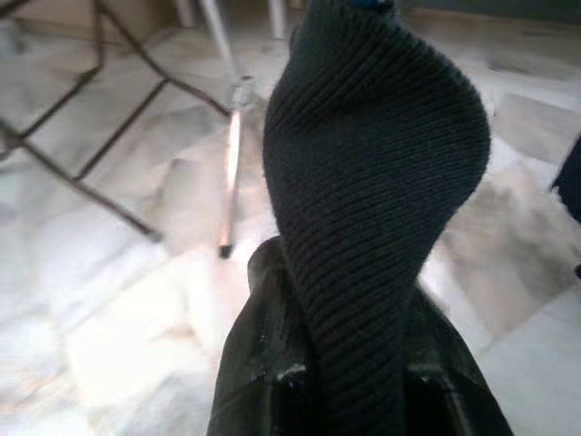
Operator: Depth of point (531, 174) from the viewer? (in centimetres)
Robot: 93.4 centimetres
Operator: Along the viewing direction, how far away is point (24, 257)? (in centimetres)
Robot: 84.5 centimetres
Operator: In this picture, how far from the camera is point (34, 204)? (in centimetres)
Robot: 92.1 centimetres
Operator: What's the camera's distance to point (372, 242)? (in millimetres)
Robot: 56 millimetres
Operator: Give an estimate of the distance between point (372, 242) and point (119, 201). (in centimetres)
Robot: 97.0 centimetres
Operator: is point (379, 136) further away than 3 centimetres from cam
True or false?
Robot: true
